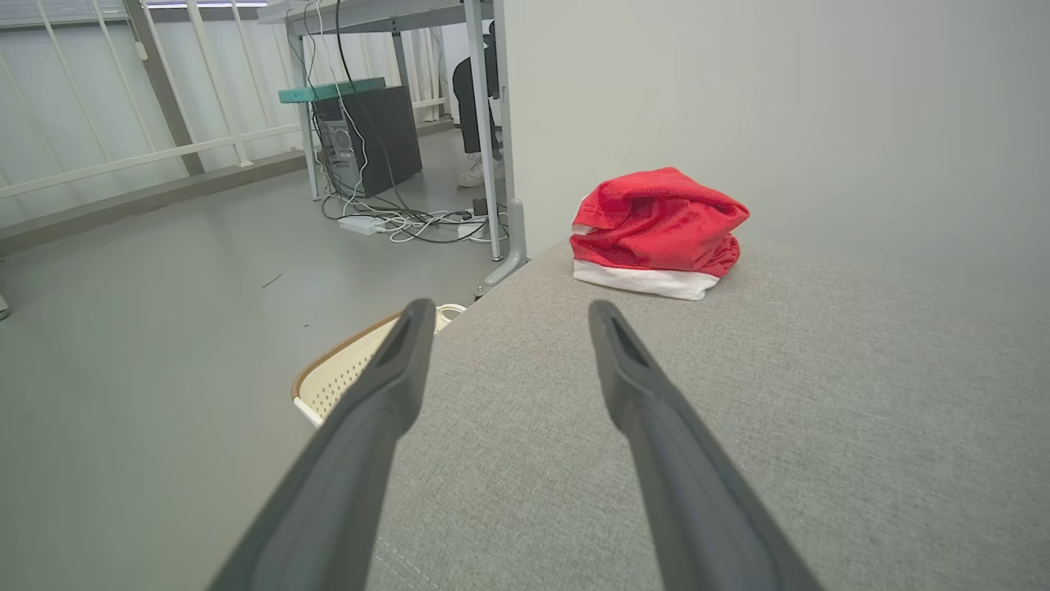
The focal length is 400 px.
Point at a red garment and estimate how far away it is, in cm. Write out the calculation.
Pixel: (661, 220)
Edges: (578, 211), (737, 226)
Span in pixels = sqrt((737 - 578)^2 + (226 - 211)^2) = 160 px
Physical span ≈ 13.9 cm
Depth = focal length * physical span / span in pixels = 400 * 13.9 / 160 = 34.8 cm
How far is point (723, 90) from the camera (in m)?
0.677
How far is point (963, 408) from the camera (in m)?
0.230
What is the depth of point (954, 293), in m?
0.335
